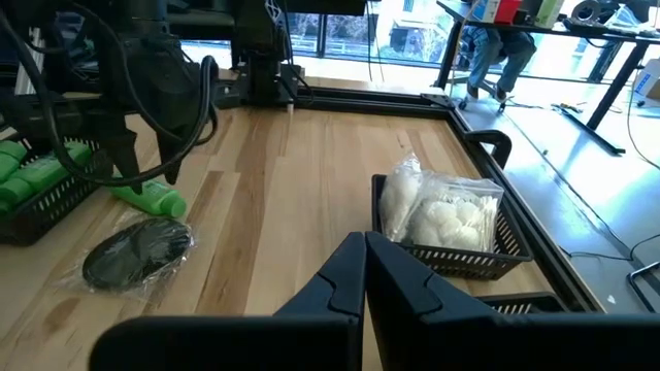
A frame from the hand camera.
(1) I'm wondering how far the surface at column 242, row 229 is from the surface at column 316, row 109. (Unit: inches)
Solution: 13.5in.
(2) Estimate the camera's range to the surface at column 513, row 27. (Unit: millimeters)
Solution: 2048mm.
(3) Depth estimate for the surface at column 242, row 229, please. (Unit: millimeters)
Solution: 384mm.
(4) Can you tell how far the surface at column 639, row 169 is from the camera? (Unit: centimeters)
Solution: 237.4cm.
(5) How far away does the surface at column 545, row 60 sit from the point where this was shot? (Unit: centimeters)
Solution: 336.9cm.
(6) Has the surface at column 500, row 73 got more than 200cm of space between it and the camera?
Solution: Yes.
